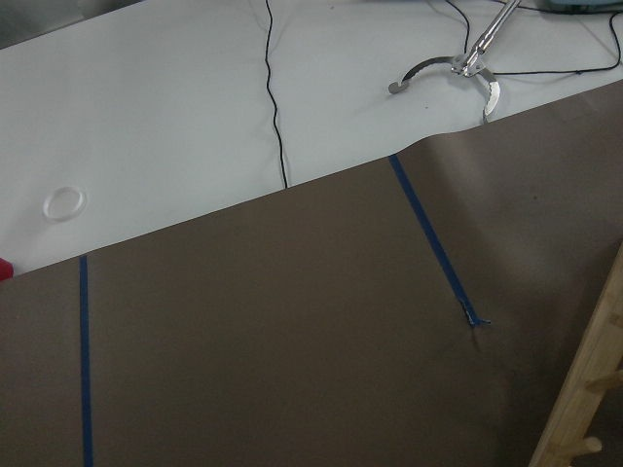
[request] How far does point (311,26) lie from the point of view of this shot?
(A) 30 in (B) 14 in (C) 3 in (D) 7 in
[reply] (A)
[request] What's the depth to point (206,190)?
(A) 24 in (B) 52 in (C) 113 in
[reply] (A)
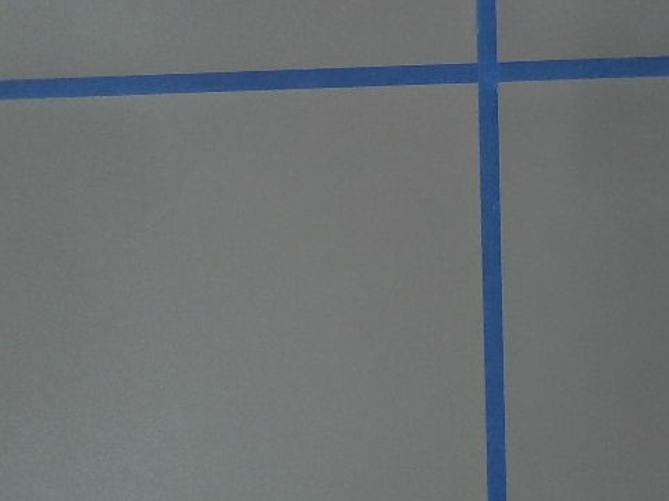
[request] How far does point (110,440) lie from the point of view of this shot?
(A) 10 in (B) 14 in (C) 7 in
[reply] (B)
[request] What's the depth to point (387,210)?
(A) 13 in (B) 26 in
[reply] (A)
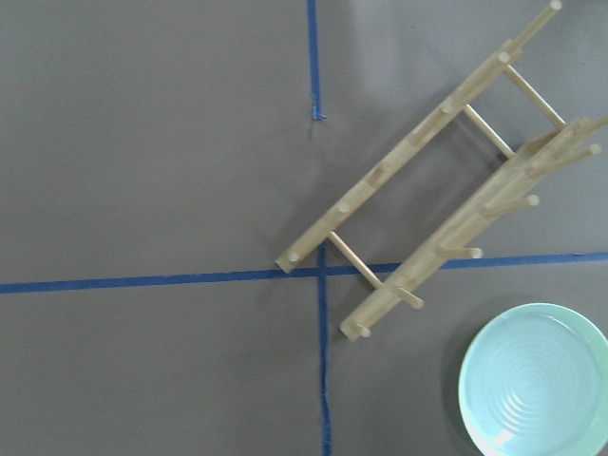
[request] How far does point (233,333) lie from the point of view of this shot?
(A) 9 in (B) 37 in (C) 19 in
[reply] (C)
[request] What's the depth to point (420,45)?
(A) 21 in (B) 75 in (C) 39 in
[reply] (A)
